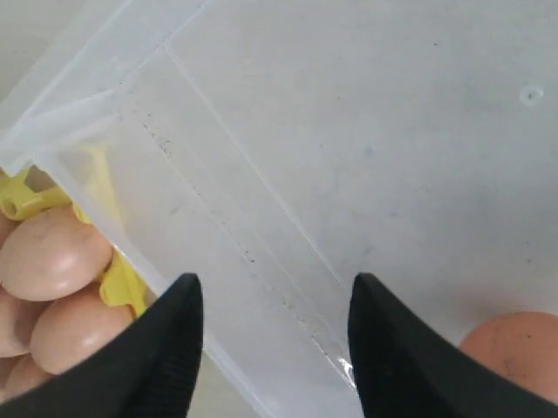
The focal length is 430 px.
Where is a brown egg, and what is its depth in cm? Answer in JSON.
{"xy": [55, 254], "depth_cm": 20.4}
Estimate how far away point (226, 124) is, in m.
0.216
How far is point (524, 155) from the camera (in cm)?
17.9
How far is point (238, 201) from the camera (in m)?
0.232
